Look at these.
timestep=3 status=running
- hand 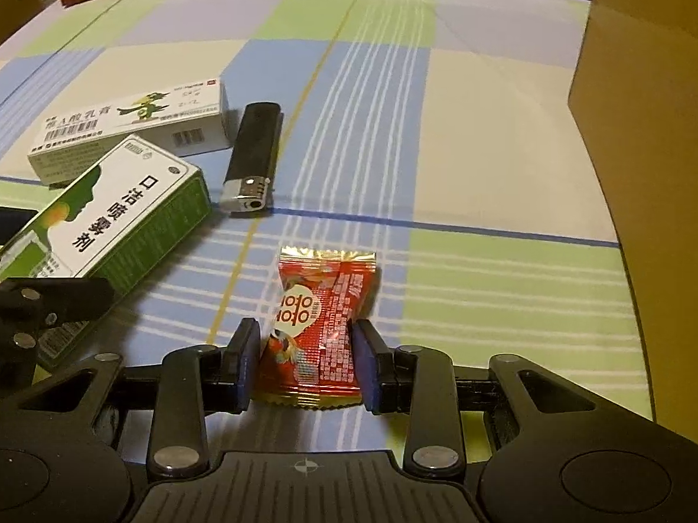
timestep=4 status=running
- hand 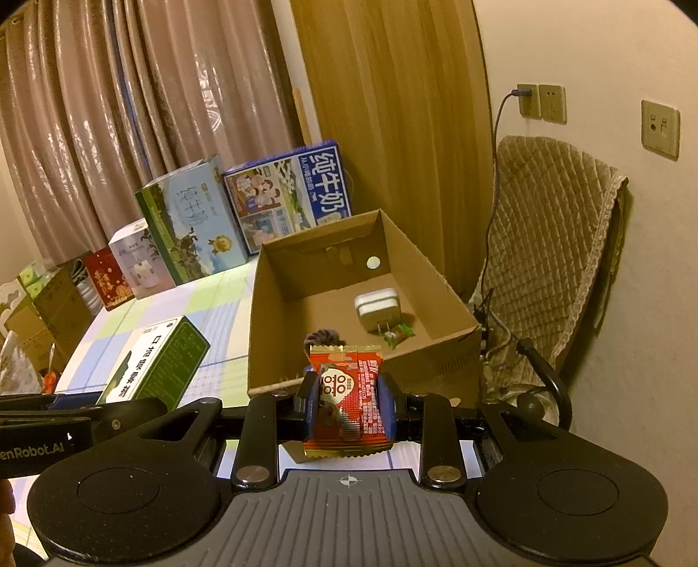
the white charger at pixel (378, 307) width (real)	61 millimeters.
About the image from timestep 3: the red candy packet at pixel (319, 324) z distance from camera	145 millimeters.
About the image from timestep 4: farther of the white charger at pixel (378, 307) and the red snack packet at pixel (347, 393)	The white charger.
